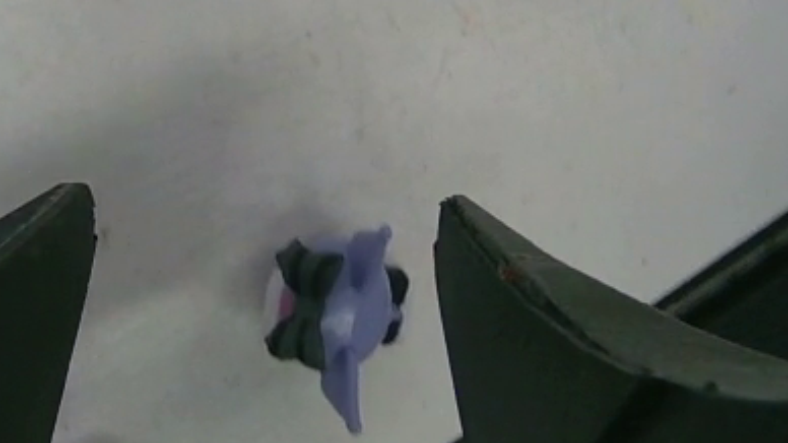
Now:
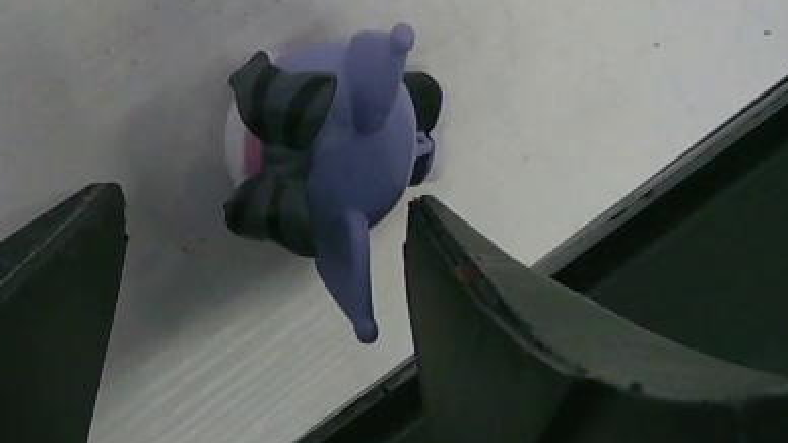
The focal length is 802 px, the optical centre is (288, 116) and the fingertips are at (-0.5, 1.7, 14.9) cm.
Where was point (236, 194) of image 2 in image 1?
[273, 330]
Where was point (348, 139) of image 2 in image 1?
[349, 295]
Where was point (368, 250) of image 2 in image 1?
[357, 375]
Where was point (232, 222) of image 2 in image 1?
[271, 348]
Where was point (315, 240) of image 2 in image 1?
[325, 361]
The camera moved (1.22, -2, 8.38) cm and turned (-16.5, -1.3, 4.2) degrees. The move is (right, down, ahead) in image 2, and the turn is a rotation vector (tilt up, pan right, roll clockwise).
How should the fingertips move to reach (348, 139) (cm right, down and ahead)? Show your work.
Same point in image 1: (349, 295)
Lens distortion: small
Without the rotation = (349, 295) rotated by (16.5, 1.3, -4.2) degrees = (370, 56)
Shift in y = 56 − 139 = -83 px
Pixels from centre = 56 − 116 = -60 px
Depth = (focal length × move down − pixels from centre × move ahead) ÷ shift = (802 × (-2) − (-60) × 8.38) ÷ (-83) = (-1604 − (-502.8)) ÷ (-83) = -1101.2 ÷ (-83) = 13.3 cm
Right of the camera = (x − centre x) × depth ÷ focal length = (348 − 288) × 13.3 ÷ 802 = 1.0 cm
Down from the camera = (y − centre y) × depth ÷ focal length = (139 − 116) × 13.3 ÷ 802 = 0.4 cm
Offset = (right, down, depth) − fingertips = (1.0, 0.4, 13.3) − (-0.5, 1.7, 14.9) = (1.5, -1.3, -1.6) cm
If I closed now, would that point be between the fingertips? no
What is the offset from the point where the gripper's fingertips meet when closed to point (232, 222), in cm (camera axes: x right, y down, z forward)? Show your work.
Same point in image 1: (271, 348)
Lens distortion: small
Without the rotation = (271, 348) rotated by (16.5, 1.3, -4.2) degrees = (298, 111)
Shift in y = 111 − 222 = -111 px
Pixels from centre = 111 − 116 = -5 px
Depth = (focal length × move down − pixels from centre × move ahead) ÷ shift = (802 × (-2) − (-5) × 8.38) ÷ (-111) = (-1604 − (-41.9)) ÷ (-111) = -1562.1 ÷ (-111) = 14.1 cm
Right of the camera = (x − centre x) × depth ÷ focal length = (232 − 288) × 14.1 ÷ 802 = -1.0 cm
Down from the camera = (y − centre y) × depth ÷ focal length = (222 − 116) × 14.1 ÷ 802 = 1.9 cm
Offset = (right, down, depth) − fingertips = (-1.0, 1.9, 14.1) − (-0.5, 1.7, 14.9) = (-0.5, 0.2, -0.8) cm
If I closed now, would that point be between the fingertips? yes
